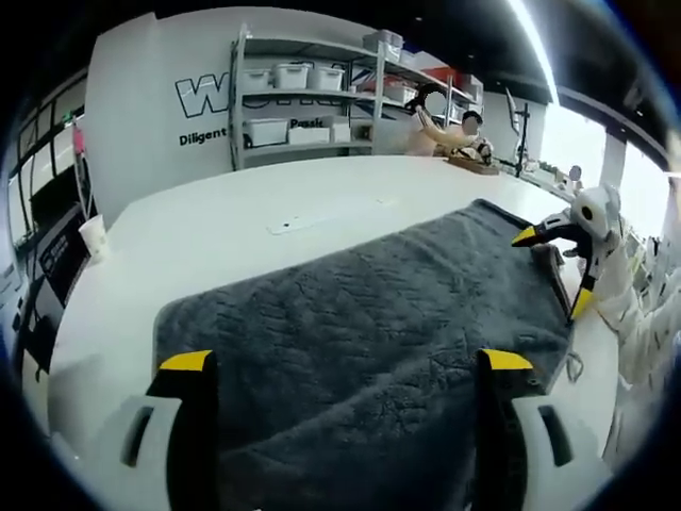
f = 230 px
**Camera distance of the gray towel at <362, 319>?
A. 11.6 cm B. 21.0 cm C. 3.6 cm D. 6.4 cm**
B

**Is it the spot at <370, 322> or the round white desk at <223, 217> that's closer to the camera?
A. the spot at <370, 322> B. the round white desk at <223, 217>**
A

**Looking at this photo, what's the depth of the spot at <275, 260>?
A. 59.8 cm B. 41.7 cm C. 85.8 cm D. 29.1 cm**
D

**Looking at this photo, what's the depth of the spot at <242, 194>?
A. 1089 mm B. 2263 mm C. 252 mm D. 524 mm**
D

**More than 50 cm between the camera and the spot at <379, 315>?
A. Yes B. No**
B

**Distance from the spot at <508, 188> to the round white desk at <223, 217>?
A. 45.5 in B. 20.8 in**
A

